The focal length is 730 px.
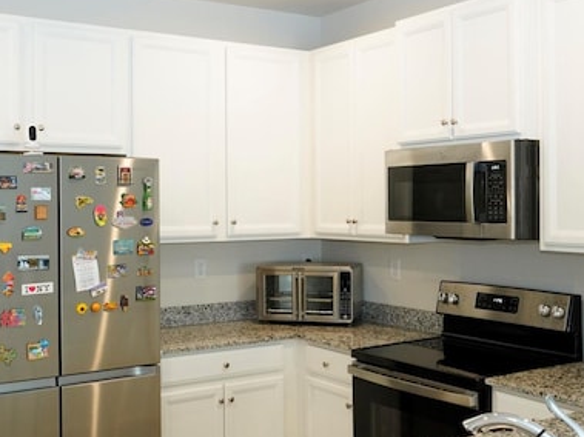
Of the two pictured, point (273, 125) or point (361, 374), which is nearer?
point (361, 374)

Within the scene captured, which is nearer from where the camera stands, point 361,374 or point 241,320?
point 361,374

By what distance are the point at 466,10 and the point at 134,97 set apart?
153 centimetres

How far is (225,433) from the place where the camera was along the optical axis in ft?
11.4

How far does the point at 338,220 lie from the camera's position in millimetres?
3818

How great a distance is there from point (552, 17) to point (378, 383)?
1.63m

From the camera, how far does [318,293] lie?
12.8 ft

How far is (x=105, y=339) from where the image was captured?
9.83ft

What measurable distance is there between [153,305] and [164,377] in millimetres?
374

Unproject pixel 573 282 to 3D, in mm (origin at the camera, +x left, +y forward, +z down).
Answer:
(-1164, 3085, 264)

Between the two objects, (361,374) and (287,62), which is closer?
(361,374)

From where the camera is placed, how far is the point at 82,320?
9.65 feet

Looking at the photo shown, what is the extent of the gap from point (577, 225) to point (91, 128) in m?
2.07

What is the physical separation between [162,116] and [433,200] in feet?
4.39

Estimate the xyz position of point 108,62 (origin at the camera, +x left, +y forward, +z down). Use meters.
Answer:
(0.84, 3.32, -0.72)

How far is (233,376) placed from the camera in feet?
11.4

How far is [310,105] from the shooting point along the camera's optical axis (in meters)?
4.00

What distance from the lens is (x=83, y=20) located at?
363 centimetres

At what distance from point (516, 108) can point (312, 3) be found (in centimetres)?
168

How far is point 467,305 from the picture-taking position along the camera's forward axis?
3.43 metres

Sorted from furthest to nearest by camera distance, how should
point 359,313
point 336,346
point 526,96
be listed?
point 359,313 > point 336,346 > point 526,96

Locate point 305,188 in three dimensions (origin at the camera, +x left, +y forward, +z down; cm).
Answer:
(-7, 398, -16)

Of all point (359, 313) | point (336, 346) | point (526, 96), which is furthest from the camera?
point (359, 313)
